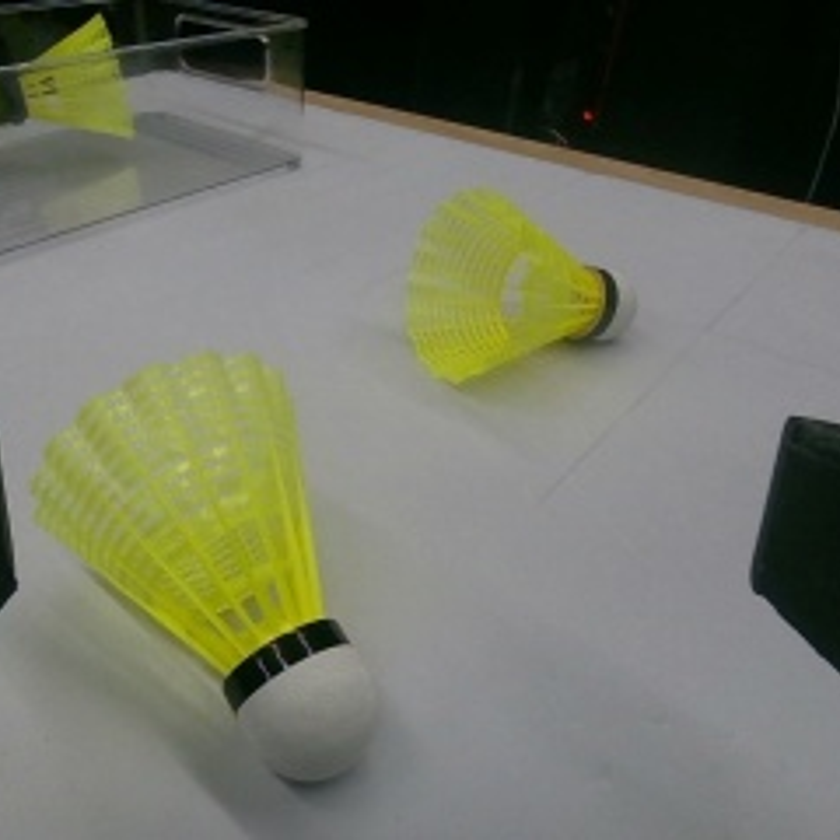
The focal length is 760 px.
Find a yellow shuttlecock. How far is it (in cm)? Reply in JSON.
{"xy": [166, 484], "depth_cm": 14.9}
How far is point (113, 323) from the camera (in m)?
0.292
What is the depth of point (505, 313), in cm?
26.1
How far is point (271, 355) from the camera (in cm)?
27.5
